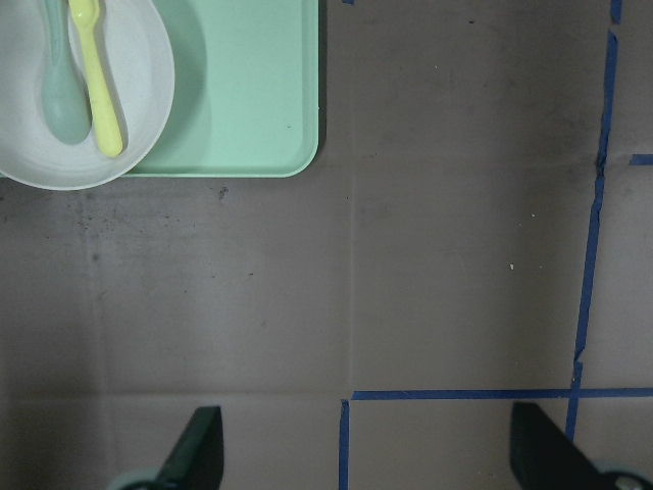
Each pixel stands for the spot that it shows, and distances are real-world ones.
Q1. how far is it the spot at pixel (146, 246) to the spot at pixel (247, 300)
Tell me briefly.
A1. About 10.8cm apart.

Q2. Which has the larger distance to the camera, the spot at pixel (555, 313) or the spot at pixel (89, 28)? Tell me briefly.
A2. the spot at pixel (555, 313)

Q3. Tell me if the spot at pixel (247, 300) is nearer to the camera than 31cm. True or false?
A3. false

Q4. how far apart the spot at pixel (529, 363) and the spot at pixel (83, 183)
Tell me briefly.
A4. Around 46.0cm.

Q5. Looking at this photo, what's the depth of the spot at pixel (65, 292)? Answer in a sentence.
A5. That's 45.5cm.

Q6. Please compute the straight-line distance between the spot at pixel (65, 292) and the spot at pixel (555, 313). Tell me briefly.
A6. roughly 47.9cm

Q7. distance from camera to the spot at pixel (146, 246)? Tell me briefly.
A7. Maybe 44.7cm.

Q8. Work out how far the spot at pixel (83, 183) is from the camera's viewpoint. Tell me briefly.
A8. Approximately 42.0cm.

